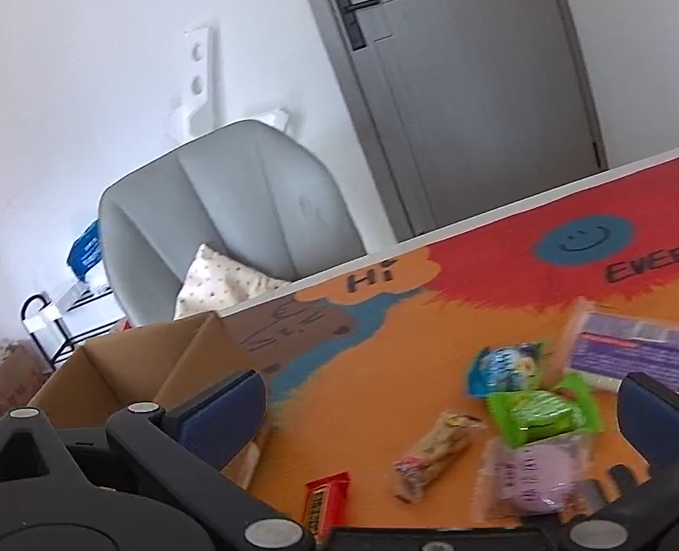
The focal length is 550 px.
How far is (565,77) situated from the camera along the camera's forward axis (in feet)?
5.798

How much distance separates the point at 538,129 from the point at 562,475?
1843mm

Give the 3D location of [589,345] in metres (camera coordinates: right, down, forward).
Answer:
(0.143, 0.042, 0.295)

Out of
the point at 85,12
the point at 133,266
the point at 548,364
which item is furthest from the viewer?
the point at 85,12

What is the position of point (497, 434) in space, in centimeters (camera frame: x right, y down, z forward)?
(9.0, 9.4, 30.5)

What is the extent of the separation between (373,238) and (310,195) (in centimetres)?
107.1

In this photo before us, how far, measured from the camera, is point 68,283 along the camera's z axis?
2209 mm

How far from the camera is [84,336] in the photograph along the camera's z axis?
2.306 meters

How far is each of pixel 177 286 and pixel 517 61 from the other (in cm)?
142.4

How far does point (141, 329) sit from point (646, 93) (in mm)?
1465

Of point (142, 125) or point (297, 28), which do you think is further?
point (142, 125)

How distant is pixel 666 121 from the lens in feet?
4.140

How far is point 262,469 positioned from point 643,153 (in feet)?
5.212

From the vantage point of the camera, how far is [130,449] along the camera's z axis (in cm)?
8.0

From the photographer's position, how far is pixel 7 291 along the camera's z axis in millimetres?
2258

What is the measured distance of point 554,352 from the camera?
12.35 inches

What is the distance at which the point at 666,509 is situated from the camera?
5.6 cm

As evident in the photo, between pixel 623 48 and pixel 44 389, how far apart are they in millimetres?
1610

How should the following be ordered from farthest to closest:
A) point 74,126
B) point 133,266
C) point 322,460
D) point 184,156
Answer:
point 74,126
point 184,156
point 133,266
point 322,460

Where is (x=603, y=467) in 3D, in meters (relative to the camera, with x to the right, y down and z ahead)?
(0.132, 0.102, 0.250)

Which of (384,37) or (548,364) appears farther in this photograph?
(384,37)

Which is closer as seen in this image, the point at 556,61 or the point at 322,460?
the point at 322,460

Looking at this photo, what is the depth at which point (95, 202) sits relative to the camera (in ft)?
6.726
